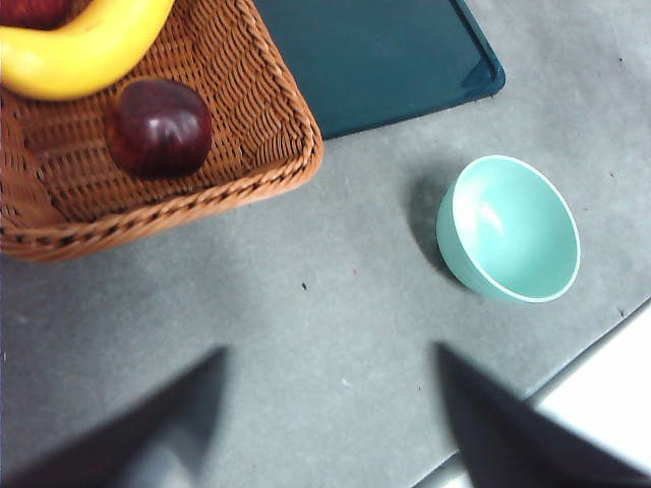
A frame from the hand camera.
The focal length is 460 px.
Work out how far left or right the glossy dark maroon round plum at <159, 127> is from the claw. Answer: Left 10.0 cm.
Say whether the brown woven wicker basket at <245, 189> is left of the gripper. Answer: Yes.
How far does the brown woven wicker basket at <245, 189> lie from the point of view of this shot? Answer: 27.1 cm.
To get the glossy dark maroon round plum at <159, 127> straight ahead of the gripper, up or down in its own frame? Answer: Up.
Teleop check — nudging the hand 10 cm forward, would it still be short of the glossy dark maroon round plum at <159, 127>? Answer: Yes.
